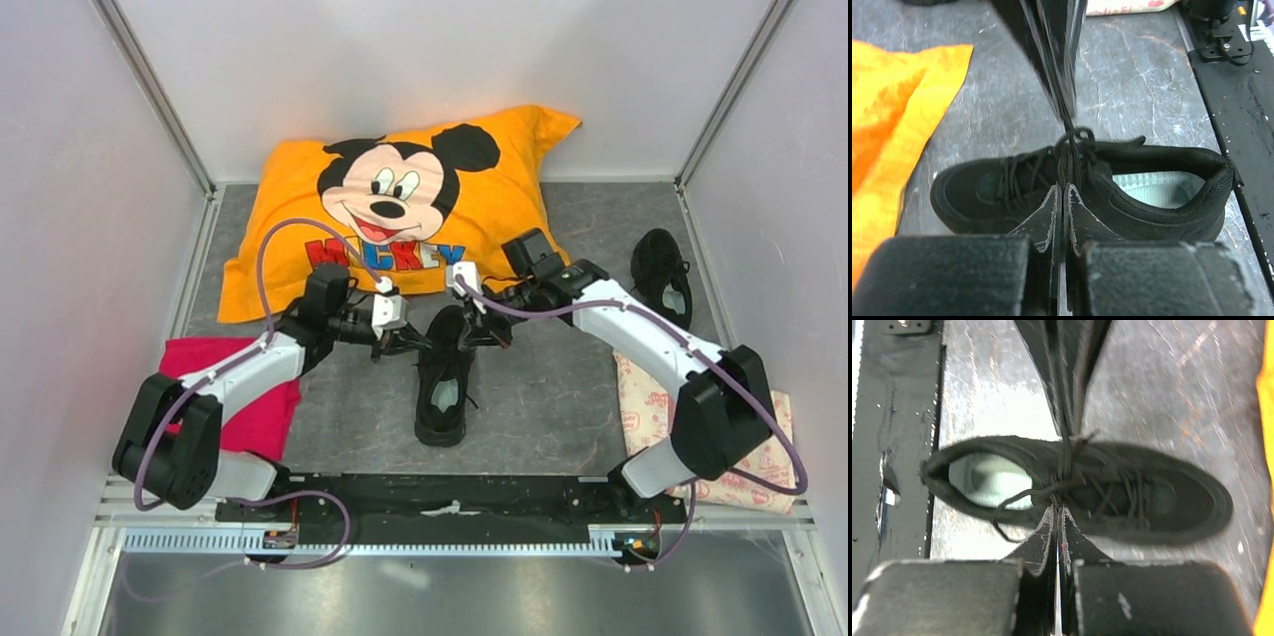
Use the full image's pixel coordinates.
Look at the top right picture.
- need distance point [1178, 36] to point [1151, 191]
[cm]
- roughly 29.0 cm
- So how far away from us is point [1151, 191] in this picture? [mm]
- Its depth is about 244 mm.
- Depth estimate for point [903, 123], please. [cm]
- Approximately 32.5 cm.
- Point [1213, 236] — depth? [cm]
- 22.0 cm or so.
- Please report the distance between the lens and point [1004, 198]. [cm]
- Estimated at 22.2 cm.
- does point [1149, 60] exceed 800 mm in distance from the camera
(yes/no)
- no
